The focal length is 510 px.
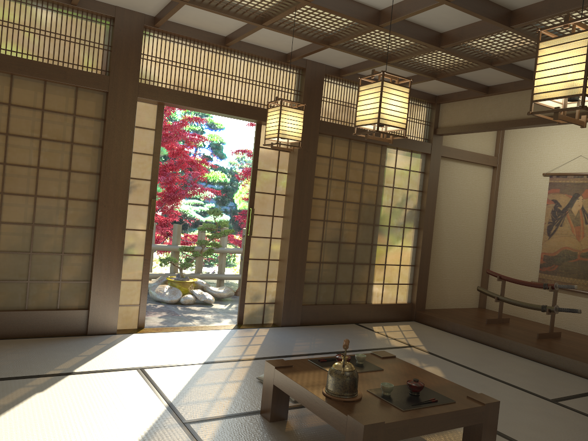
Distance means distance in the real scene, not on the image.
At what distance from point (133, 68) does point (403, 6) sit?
2460 millimetres

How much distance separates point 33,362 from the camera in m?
3.81

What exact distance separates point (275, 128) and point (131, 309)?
243 cm

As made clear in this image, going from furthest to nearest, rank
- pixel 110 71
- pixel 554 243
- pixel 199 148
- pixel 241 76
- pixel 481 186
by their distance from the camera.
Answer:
pixel 199 148, pixel 481 186, pixel 554 243, pixel 241 76, pixel 110 71

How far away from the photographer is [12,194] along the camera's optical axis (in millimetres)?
4337

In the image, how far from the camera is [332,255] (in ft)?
20.1

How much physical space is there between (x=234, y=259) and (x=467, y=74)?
7.70m

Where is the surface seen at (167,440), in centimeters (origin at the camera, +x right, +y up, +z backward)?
(-69, -121, -279)

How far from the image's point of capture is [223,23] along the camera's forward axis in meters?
4.76

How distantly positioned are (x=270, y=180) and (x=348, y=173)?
102cm

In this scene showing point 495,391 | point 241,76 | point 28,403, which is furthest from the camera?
point 241,76

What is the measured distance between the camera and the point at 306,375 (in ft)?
10.0

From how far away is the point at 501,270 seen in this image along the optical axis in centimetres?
734

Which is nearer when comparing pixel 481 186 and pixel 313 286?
pixel 313 286

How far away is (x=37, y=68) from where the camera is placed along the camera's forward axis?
14.1 feet

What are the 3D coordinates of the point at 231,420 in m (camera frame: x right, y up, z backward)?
(-0.39, -1.23, -3.13)

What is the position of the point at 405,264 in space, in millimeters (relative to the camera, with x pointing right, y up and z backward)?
(1481, -583, -6753)

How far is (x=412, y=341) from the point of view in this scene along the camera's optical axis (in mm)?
5606

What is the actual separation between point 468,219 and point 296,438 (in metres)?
5.15

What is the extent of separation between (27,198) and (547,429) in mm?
4442

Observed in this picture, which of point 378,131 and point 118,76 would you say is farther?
point 118,76

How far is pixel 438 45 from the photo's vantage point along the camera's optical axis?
15.0 feet

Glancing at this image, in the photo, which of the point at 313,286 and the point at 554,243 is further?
the point at 554,243
